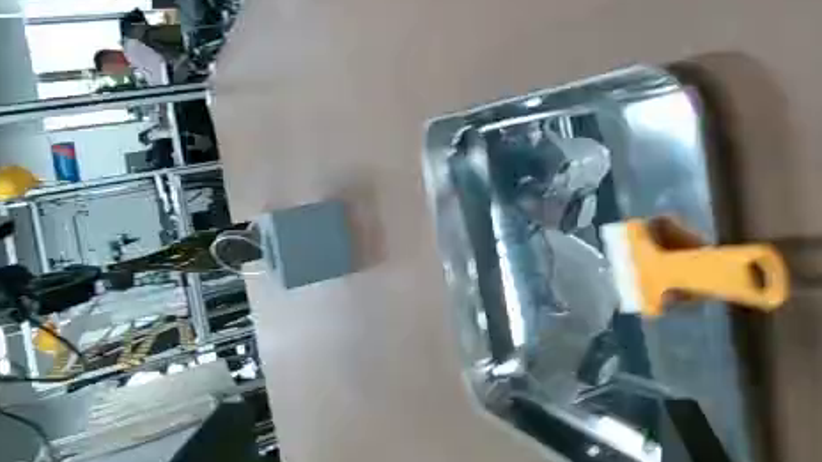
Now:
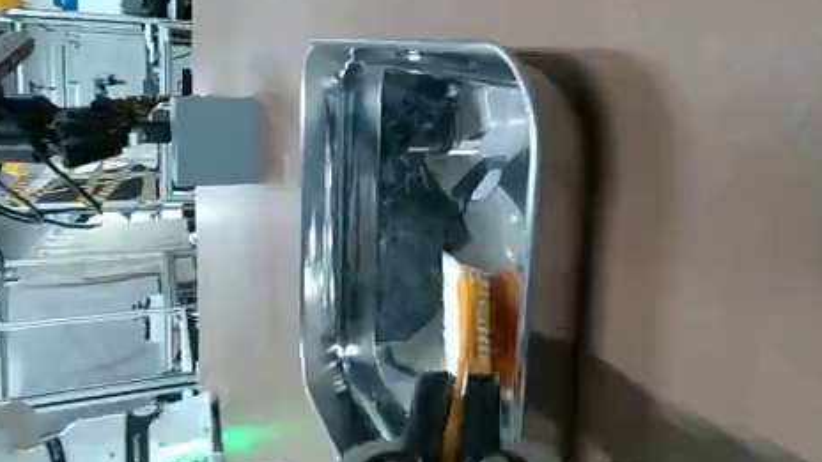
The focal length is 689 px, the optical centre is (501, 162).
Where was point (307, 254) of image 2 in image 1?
[453, 297]
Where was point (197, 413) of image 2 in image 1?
out of view
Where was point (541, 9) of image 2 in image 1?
[653, 42]
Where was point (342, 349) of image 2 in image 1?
[497, 369]
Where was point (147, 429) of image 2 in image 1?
out of view
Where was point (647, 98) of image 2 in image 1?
[755, 73]
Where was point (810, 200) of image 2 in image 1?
out of view
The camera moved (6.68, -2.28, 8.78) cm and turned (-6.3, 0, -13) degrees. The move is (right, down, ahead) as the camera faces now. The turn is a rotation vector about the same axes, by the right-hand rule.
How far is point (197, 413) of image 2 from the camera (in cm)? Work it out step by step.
Same point in image 1: out of view, so can't triangulate
Depth ≈ 124.5 cm
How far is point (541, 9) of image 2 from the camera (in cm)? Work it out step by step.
Same point in image 1: (653, 42)
Lens distortion: small
Corrected for the turn = (653, 42) rotated by (6.3, 0, 13) degrees = (689, 1)
Disparity in x = 689 - 541 = 148 px
Pixels from centre = 689 - 501 = 188 px
Depth = (focal length · move right - pixels from centre · move ahead) / disparity = (689 · 6.68 - 188 · 8.78) / 148 = (4602.52 - 1650.64) / 148 = 2951.88 / 148 = 19.9 cm
